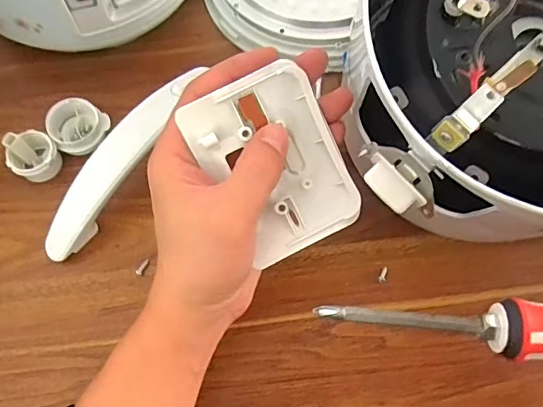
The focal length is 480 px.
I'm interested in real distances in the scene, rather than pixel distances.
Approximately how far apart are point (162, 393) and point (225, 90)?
0.163 m

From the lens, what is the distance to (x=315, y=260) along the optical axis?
0.345 meters

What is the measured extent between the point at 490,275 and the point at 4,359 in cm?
33.6

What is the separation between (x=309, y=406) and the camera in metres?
0.313

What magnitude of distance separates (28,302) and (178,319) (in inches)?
5.63

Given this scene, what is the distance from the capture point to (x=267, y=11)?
399 millimetres

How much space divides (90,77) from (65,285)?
175 mm

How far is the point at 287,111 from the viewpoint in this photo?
271 millimetres

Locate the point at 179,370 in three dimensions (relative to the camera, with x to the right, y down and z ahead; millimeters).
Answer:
(-50, 90, 261)

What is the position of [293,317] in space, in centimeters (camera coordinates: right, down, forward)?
(1.5, 7.8, 33.1)

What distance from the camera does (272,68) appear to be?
0.252m

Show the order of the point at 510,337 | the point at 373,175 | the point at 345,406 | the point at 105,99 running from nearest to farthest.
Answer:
the point at 510,337
the point at 373,175
the point at 345,406
the point at 105,99

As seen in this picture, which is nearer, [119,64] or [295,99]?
[295,99]

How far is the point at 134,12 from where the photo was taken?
1.189 ft

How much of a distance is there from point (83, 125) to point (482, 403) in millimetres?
348

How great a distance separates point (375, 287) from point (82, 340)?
0.672ft

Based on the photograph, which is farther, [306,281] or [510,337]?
[306,281]

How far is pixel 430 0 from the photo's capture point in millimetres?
259

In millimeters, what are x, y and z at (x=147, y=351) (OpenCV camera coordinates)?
(-66, 79, 256)

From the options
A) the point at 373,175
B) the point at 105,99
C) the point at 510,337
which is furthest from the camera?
the point at 105,99

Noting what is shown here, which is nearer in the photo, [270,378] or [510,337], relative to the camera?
[510,337]

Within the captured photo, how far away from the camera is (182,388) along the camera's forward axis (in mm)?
264

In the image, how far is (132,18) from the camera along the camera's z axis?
1.199 feet
